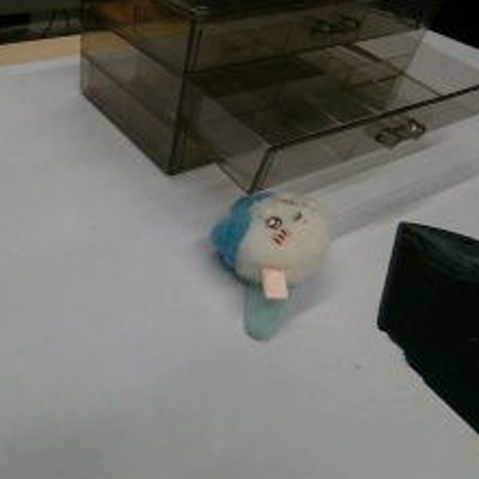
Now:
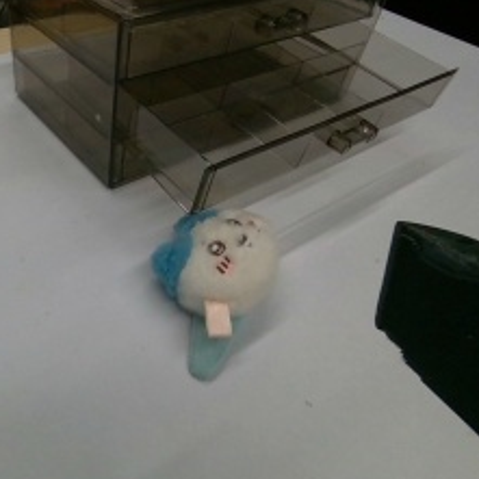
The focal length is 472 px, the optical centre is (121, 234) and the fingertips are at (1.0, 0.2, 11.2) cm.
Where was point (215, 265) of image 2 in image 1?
[272, 237]
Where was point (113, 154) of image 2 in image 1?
[175, 142]
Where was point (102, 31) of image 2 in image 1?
[171, 33]
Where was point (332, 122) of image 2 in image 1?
[382, 118]
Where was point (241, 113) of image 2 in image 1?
[294, 113]
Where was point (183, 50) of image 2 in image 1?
[240, 52]
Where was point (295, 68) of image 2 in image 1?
[345, 74]
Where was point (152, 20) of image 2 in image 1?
[222, 18]
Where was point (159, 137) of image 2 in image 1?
[221, 128]
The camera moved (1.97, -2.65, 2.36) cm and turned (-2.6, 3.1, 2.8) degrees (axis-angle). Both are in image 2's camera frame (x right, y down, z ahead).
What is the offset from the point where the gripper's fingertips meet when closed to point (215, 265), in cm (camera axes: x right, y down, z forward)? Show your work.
In image 1: (272, 237)
Lens distortion: small
Without the rotation = (272, 237) rotated by (2.6, -3.1, -2.8) degrees = (244, 209)
Shift in y = 209 - 265 = -56 px
Pixels from centre = 209 - 234 = -25 px
Depth = (focal length · move down - pixels from centre · move ahead) / shift = (472 · (-2.65) - (-25) · 2.36) / (-56) = (-1250.8 - (-59)) / (-56) = -1191.8 / (-56) = 21.3 cm
Right of the camera = (x - centre x) · depth / focal length = (215 - 121) · 21.3 / 472 = 4.2 cm
Down from the camera = (y - centre y) · depth / focal length = (265 - 234) · 21.3 / 472 = 1.4 cm
From the fingertips = (right, down, depth) - fingertips = (4.2, 1.4, 21.3) - (1.0, 0.2, 11.2) = (3.2, 1.2, 10.1) cm
Between the fingers? no
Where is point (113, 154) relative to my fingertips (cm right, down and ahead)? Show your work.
In image 1: (175, 142)
Lens distortion: small
Without the rotation = (175, 142) rotated by (2.6, -3.1, -2.8) degrees = (145, 118)
Shift in y = 118 - 154 = -36 px
Pixels from centre = 118 - 234 = -116 px
Depth = (focal length · move down - pixels from centre · move ahead) / shift = (472 · (-2.65) - (-116) · 2.36) / (-36) = (-1250.8 - (-273.76)) / (-36) = -977.04 / (-36) = 27.1 cm
Right of the camera = (x - centre x) · depth / focal length = (113 - 121) · 27.1 / 472 = -0.5 cm
Down from the camera = (y - centre y) · depth / focal length = (154 - 234) · 27.1 / 472 = -4.6 cm
From the fingertips = (right, down, depth) - fingertips = (-0.5, -4.6, 27.1) - (1.0, 0.2, 11.2) = (-1.5, -4.8, 15.9) cm
Between the fingers? no
